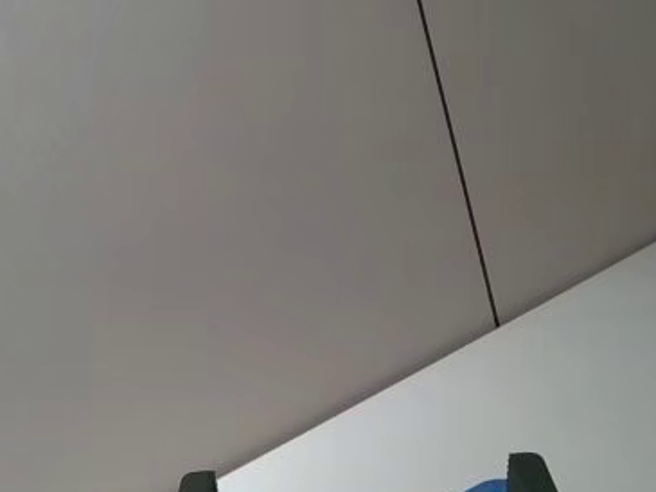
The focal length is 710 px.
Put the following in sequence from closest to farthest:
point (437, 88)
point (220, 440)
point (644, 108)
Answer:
point (220, 440)
point (437, 88)
point (644, 108)

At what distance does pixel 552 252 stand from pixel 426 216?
0.15m

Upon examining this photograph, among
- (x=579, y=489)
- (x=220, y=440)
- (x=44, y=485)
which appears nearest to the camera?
(x=579, y=489)

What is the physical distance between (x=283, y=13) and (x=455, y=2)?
155mm

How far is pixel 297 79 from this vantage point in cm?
53.8

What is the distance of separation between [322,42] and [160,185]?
166 millimetres

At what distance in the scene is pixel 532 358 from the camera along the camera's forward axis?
1.924 feet

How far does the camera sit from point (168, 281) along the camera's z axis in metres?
0.51

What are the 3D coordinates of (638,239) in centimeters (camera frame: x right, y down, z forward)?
(31.7, -0.6, 72.2)

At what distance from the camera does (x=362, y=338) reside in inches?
23.52

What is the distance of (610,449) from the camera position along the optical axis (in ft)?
1.50

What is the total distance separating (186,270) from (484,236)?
0.27 meters

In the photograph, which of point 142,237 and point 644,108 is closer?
point 142,237

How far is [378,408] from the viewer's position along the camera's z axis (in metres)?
0.58

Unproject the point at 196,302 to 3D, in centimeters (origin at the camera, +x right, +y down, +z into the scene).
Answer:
(-9.7, 4.2, 52.5)

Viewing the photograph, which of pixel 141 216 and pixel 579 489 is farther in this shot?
pixel 141 216

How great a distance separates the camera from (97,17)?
468 millimetres

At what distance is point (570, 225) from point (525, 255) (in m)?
0.06

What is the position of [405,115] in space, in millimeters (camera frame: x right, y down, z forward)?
(63, -107, 584)

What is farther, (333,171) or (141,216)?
(333,171)

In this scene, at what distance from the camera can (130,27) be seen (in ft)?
1.57

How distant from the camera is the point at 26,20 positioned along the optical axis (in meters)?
0.45

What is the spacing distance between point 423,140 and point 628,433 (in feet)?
0.90
